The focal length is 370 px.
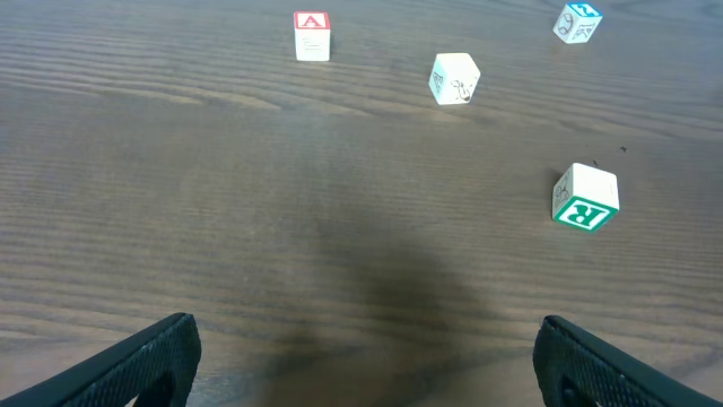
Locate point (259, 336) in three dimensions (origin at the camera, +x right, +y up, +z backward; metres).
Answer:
(-0.055, -0.069, -0.191)

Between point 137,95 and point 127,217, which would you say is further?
point 137,95

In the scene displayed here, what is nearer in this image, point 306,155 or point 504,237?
point 504,237

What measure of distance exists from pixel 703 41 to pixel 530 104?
0.298 metres

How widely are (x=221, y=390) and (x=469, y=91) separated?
27.8 centimetres

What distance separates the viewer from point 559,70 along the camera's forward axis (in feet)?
1.207

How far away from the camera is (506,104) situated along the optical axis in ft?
1.072

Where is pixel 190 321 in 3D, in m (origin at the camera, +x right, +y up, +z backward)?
(-0.044, -0.030, -0.093)

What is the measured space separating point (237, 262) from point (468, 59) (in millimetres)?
241

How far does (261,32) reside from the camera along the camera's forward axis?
1.158 feet

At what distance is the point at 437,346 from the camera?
198mm

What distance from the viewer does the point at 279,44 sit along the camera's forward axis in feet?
1.127

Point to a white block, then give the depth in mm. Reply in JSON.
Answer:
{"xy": [454, 79], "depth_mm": 297}

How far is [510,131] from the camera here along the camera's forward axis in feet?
1.002

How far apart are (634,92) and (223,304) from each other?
415 millimetres

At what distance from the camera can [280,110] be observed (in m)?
0.291

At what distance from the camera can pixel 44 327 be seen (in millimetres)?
183

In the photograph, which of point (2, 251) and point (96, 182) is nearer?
point (2, 251)
